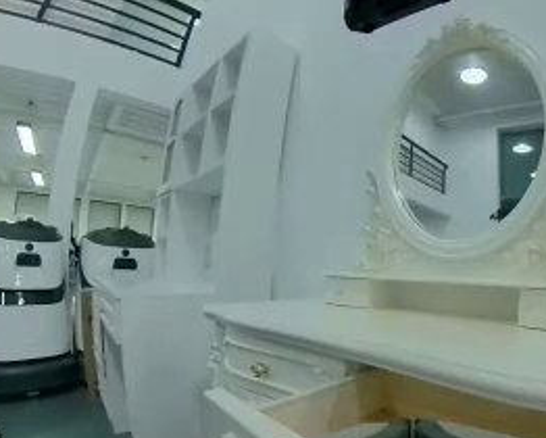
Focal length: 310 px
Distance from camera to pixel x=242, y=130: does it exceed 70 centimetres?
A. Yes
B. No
A
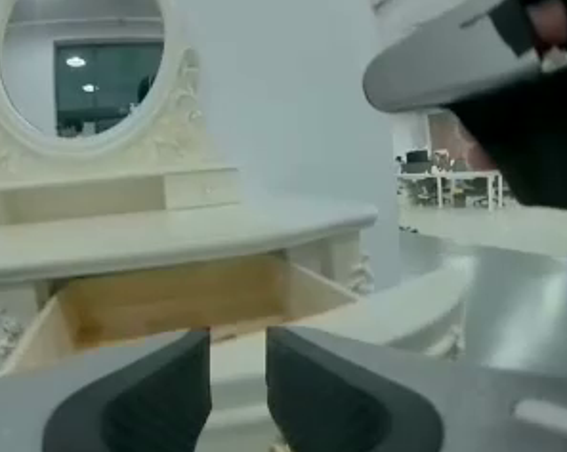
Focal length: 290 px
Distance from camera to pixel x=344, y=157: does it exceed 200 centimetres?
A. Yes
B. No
B
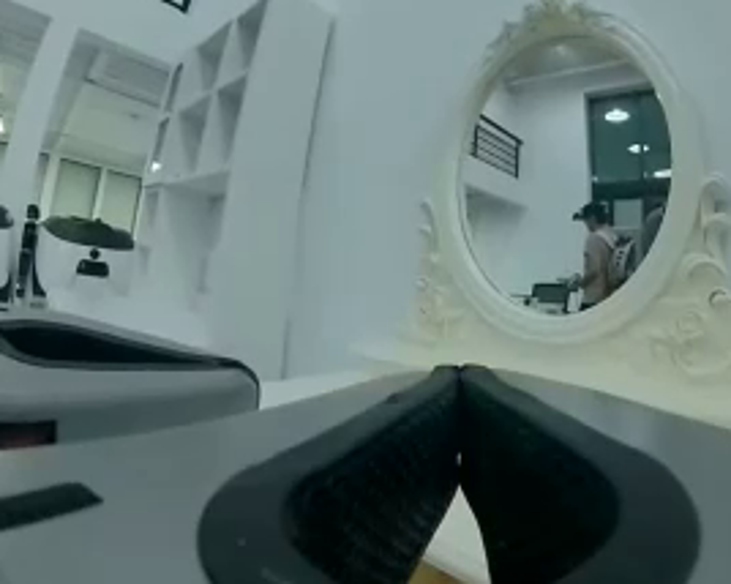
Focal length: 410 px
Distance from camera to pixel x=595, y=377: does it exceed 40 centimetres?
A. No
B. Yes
B
